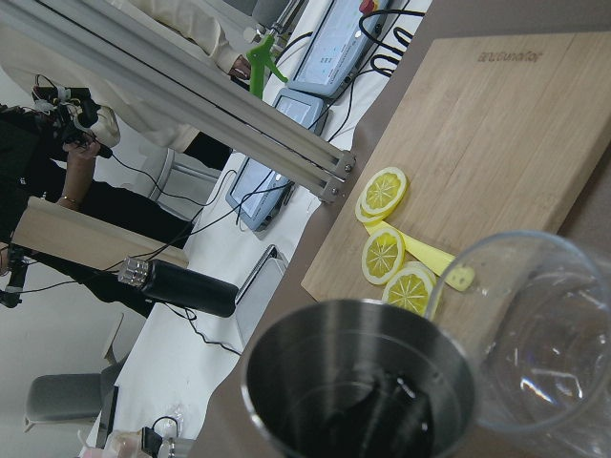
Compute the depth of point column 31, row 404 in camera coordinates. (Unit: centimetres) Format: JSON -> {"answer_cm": 151.1}
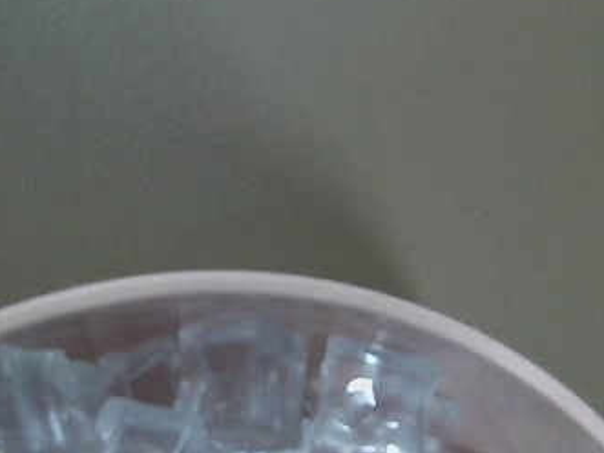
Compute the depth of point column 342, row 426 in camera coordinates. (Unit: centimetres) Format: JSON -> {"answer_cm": 17.1}
